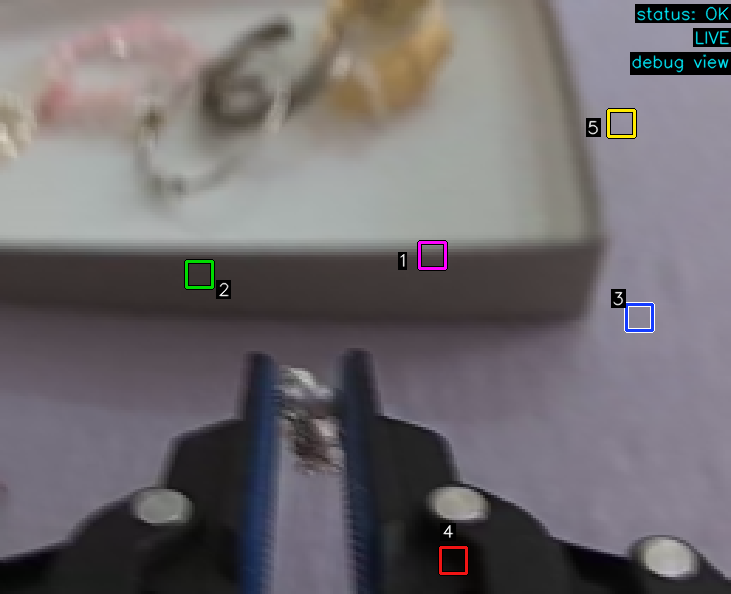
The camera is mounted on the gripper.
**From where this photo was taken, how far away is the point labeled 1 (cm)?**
17.5

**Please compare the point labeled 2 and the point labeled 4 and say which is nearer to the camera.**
point labeled 4

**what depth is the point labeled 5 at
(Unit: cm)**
24.7

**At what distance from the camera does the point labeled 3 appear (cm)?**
19.6

